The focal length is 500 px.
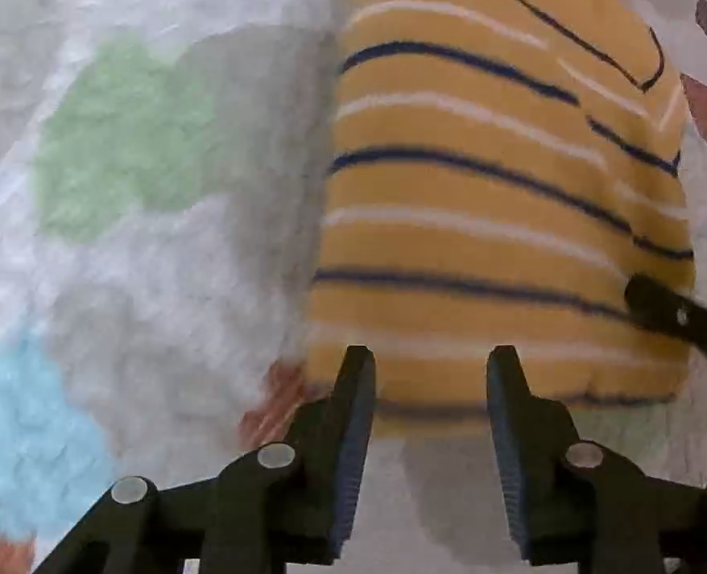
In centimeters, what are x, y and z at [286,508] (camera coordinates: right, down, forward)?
(-1.2, 3.7, 7.6)

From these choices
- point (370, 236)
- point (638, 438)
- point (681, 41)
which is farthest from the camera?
point (681, 41)

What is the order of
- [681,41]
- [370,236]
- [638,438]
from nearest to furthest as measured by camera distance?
[370,236]
[638,438]
[681,41]

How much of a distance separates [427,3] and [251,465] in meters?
0.17

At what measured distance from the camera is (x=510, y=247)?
0.17 metres

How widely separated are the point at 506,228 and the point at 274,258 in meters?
0.09

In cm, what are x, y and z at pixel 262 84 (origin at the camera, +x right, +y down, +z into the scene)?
(-4.3, -8.9, 20.7)

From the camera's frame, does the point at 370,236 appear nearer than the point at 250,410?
Yes

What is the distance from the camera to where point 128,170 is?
0.616 feet

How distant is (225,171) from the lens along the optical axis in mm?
199

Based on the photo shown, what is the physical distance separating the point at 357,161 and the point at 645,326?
148 mm

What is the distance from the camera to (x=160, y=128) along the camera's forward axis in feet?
0.63

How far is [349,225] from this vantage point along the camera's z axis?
0.16m

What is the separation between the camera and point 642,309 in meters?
0.19

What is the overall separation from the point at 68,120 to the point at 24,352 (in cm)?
9.8

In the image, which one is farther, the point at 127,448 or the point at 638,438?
the point at 638,438

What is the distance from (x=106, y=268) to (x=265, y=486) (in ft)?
0.46

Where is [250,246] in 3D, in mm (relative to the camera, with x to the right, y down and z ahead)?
(-42, -16, 199)

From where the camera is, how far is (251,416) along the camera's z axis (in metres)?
0.19

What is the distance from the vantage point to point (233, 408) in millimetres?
189

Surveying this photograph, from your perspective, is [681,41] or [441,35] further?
[681,41]

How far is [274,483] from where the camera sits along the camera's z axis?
0.08m

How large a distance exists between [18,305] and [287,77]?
15.5cm
